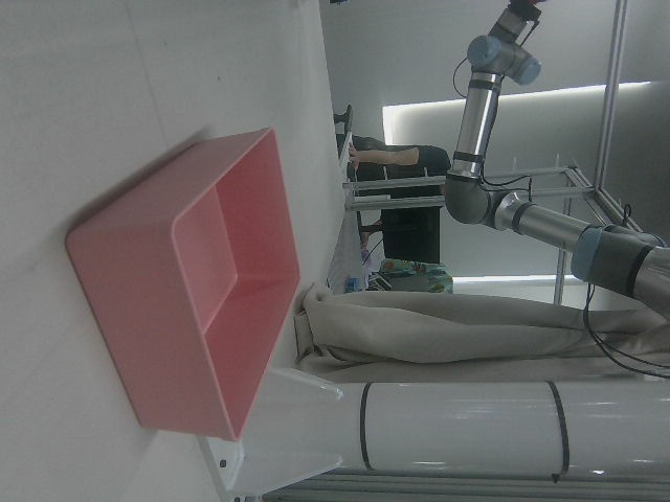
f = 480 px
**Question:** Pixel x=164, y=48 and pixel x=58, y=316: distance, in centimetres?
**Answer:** 34.7 centimetres

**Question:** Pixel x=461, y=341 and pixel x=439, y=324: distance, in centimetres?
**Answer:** 5.8 centimetres

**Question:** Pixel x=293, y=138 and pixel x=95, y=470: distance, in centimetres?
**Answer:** 86.8 centimetres

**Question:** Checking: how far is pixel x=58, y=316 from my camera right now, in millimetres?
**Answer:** 384 millimetres

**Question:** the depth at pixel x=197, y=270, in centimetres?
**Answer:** 62.2 centimetres

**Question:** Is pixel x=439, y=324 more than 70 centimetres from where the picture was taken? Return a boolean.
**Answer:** True

